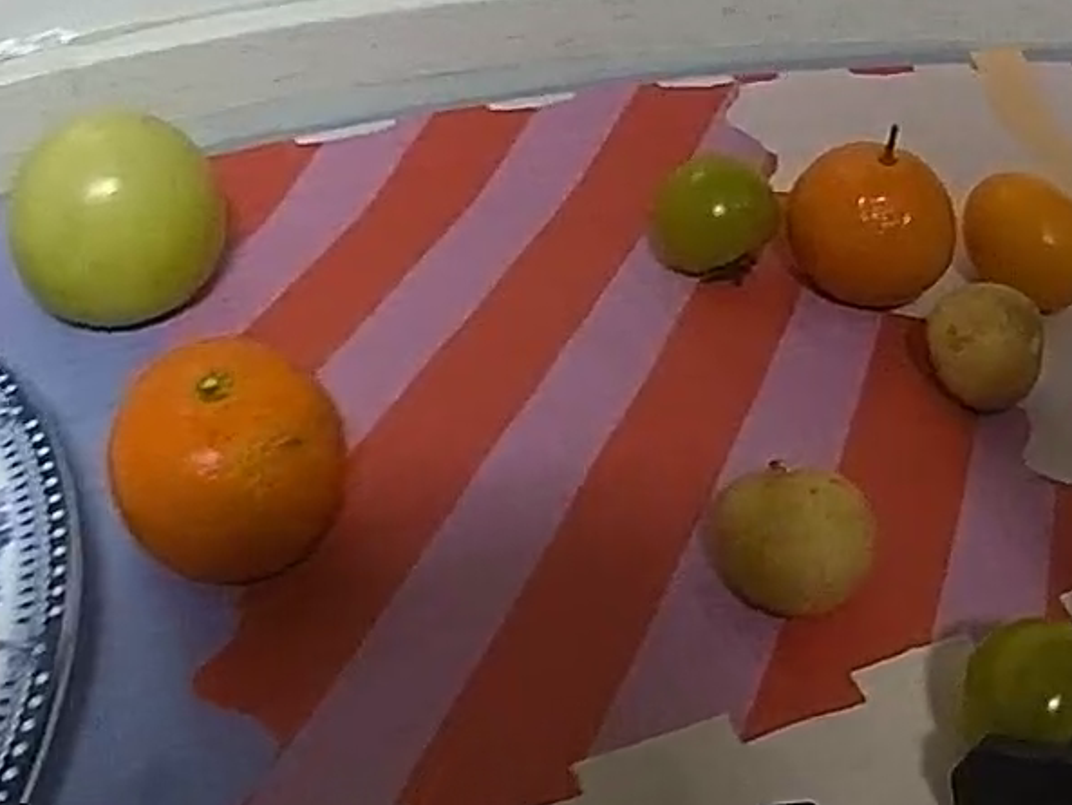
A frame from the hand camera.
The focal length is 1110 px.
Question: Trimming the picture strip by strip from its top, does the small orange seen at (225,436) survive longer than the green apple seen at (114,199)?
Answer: yes

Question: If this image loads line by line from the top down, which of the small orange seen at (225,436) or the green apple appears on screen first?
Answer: the green apple

